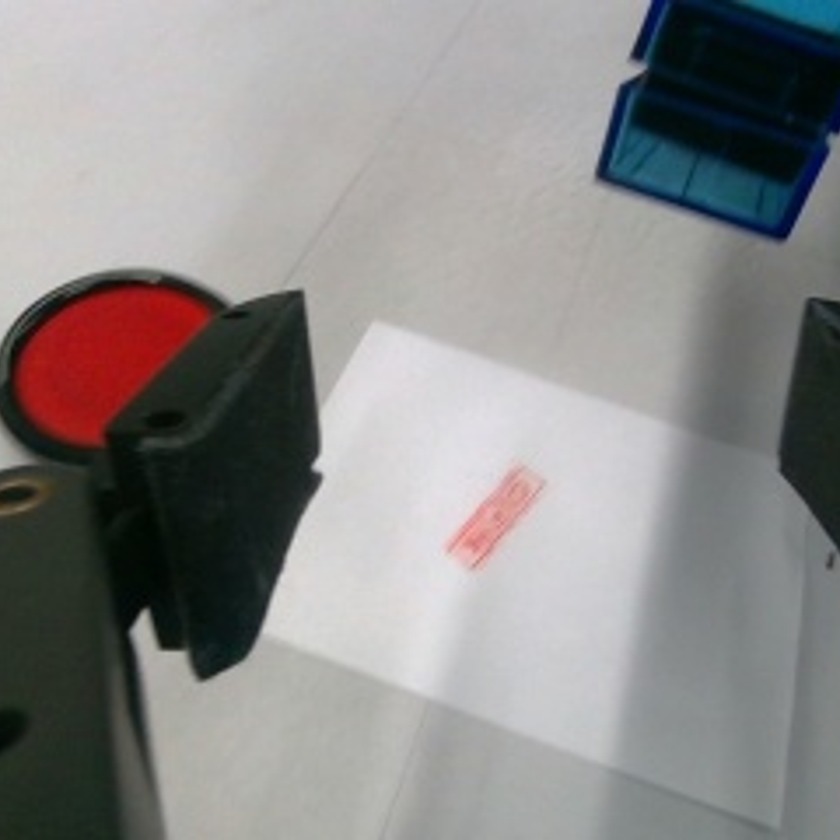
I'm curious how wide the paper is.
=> 137mm
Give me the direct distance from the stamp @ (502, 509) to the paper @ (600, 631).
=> 43mm
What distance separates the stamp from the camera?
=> 217mm
